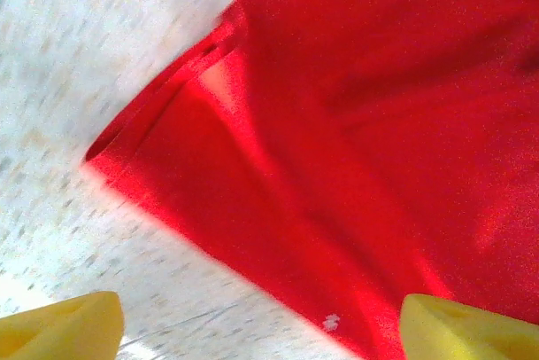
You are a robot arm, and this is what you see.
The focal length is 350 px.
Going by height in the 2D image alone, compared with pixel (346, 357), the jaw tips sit higher.
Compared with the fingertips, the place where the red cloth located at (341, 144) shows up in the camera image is higher.
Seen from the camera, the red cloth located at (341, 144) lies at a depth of 0.20 meters.
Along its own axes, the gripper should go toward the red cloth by 0.04 meters to the right and 0.00 meters up.
